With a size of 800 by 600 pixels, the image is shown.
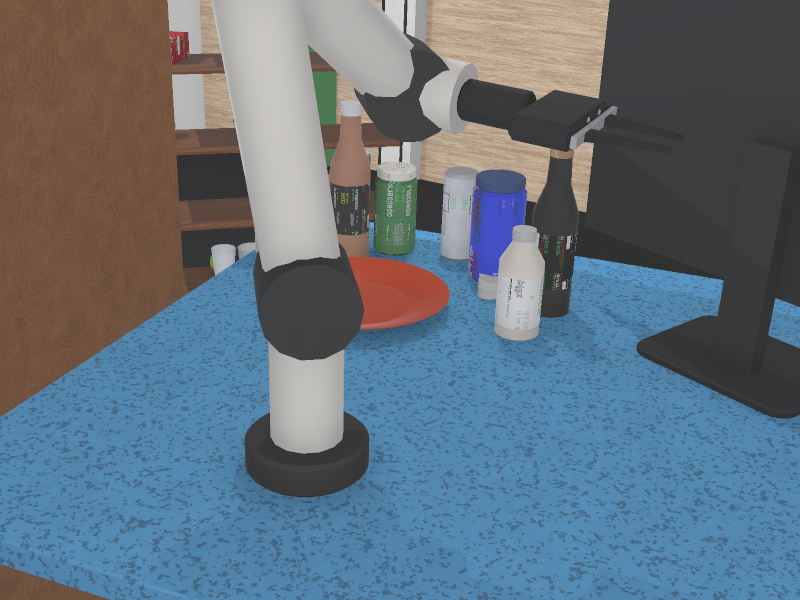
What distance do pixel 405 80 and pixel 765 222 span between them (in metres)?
0.45

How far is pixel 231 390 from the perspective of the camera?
1.16 m

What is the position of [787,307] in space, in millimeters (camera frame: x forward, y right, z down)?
(1426, 538, 10)

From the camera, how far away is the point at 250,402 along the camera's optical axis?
1137mm

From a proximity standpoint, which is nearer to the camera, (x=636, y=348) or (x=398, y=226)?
(x=636, y=348)

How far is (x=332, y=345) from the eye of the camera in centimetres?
92.3

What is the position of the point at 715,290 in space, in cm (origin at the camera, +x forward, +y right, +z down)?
(147.4, 45.2, -1.4)

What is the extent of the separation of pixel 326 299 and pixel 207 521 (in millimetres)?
233

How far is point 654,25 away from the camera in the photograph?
123.9 cm

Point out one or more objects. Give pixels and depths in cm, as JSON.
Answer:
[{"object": "bottle", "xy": [351, 183], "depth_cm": 148.7}, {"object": "cylinder", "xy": [487, 287], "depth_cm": 141.0}]

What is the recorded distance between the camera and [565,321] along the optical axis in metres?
1.36

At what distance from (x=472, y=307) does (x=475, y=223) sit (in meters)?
0.13

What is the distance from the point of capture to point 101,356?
1.23m

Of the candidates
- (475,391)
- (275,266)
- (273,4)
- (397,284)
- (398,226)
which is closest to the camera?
(273,4)

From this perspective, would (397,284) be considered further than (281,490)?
Yes

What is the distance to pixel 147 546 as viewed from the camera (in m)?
0.90

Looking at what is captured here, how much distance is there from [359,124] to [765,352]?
634mm

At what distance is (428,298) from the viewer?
138.5 centimetres
